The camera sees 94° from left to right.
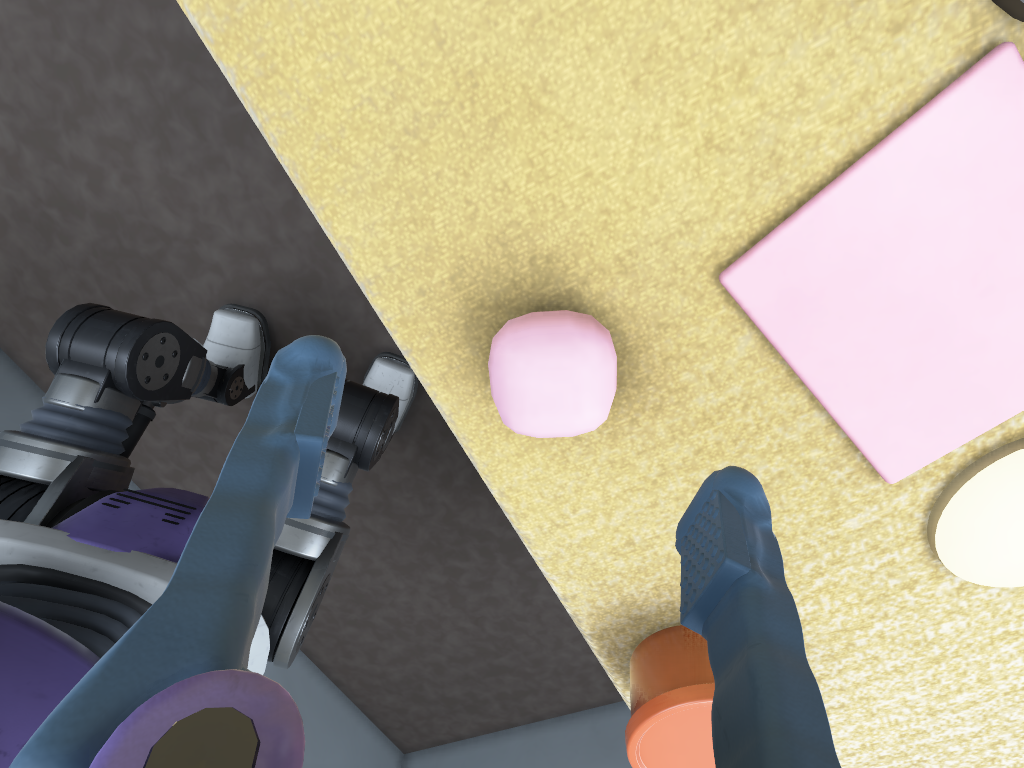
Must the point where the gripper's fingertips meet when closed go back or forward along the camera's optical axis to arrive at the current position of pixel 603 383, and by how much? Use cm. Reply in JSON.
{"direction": "forward", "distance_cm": 5.7}

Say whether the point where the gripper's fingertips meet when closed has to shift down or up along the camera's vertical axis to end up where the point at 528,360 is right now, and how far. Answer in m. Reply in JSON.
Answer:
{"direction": "up", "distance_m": 0.026}

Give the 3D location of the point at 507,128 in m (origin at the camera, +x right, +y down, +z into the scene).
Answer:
(-0.002, -0.102, 0.190)

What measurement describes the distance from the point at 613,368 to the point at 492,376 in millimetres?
50

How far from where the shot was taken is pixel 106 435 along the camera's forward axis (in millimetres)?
665

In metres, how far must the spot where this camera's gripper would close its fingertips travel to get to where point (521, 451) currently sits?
0.121

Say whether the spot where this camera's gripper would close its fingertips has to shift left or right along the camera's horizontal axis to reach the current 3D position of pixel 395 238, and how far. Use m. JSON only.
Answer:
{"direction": "left", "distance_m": 0.054}

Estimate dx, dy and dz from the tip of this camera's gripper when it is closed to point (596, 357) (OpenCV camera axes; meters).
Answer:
(0.030, -0.027, 0.051)

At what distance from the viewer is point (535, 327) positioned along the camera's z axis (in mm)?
190

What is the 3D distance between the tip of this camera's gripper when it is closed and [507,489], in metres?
0.137

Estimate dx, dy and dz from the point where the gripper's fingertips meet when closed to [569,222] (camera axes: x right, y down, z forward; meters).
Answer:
(0.022, -0.086, 0.069)

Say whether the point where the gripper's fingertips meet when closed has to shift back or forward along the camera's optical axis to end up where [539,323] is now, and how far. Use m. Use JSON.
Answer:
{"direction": "forward", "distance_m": 0.057}

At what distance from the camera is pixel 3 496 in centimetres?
58.9

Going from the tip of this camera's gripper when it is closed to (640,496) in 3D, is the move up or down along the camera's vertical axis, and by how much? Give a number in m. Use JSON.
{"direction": "down", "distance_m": 0.045}

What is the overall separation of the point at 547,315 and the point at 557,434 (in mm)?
51

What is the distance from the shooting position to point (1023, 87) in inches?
6.68

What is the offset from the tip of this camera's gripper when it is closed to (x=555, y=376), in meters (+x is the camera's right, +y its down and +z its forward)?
(0.014, -0.020, 0.051)

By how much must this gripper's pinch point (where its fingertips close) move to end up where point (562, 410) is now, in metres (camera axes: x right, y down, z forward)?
(0.017, -0.006, 0.057)

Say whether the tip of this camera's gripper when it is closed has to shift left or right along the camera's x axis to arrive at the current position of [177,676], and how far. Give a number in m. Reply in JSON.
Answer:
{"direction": "left", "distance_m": 0.040}
